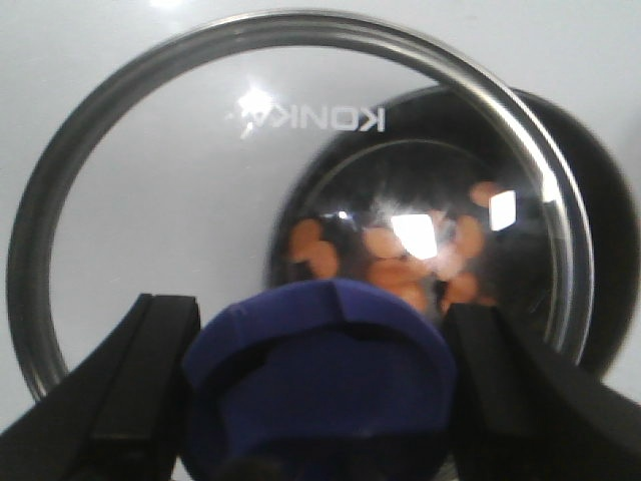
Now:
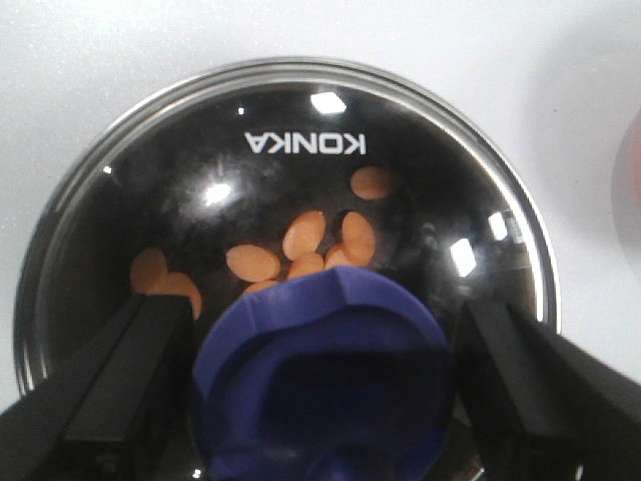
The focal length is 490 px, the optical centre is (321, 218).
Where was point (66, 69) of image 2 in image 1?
[287, 82]
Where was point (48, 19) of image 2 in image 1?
hidden
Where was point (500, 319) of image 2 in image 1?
on the gripper
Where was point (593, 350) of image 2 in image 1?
out of view
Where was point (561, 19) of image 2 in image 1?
out of view
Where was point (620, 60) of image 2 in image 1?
out of view
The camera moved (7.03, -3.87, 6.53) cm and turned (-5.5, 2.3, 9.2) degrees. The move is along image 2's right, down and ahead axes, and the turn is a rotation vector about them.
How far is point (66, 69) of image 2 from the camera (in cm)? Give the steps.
In image 1: (287, 82)
Lens distortion: small
With the camera's turn undone = (287, 82) rotated by (5.5, -2.3, -9.2) degrees = (240, 38)
Disparity in x = 240 - 66 = 174 px
Pixels from centre = 240 - 321 = -81 px
Depth = (focal length · move right - pixels from centre · move ahead) / disparity = (490 · 7.03 - (-81) · 6.53) / 174 = (3444.7 - (-528.93)) / 174 = 3973.63 / 174 = 22.8 cm
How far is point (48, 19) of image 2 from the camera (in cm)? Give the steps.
In image 1: hidden, so can't triangulate
Estimated depth ≈ 23.0 cm
